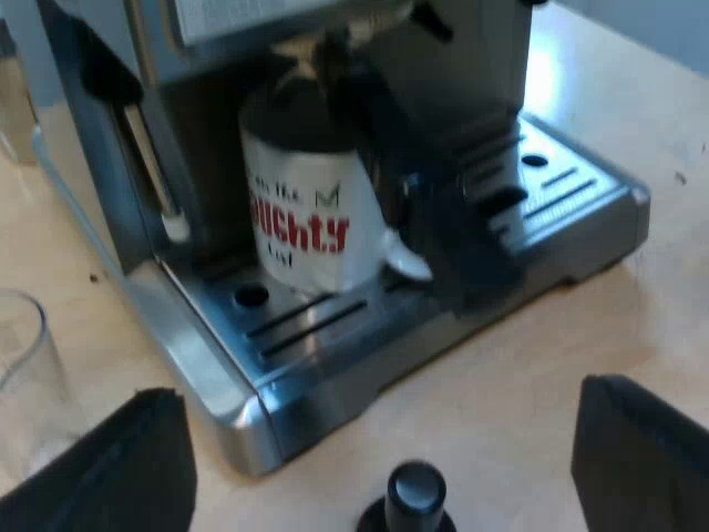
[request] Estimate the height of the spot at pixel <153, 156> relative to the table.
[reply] 4.9 inches
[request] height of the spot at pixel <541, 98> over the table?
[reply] 0.0 inches
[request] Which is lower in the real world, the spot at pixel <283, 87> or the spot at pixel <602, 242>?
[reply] the spot at pixel <602, 242>
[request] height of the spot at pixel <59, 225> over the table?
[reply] 0.0 inches
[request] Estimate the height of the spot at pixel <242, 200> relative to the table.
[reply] 2.8 inches
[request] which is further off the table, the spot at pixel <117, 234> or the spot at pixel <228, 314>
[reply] the spot at pixel <117, 234>
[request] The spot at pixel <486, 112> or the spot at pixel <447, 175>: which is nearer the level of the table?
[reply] the spot at pixel <486, 112>
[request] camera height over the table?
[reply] 12.8 inches
